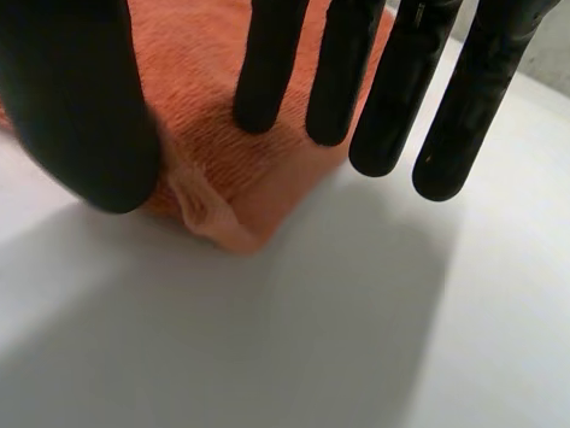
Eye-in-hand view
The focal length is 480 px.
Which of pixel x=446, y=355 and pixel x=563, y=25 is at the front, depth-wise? pixel x=446, y=355
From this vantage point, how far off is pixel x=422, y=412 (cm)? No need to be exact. 19
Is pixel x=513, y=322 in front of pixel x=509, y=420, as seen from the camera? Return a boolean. false
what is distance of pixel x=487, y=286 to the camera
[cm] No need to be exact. 24
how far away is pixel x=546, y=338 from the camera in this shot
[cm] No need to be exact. 23
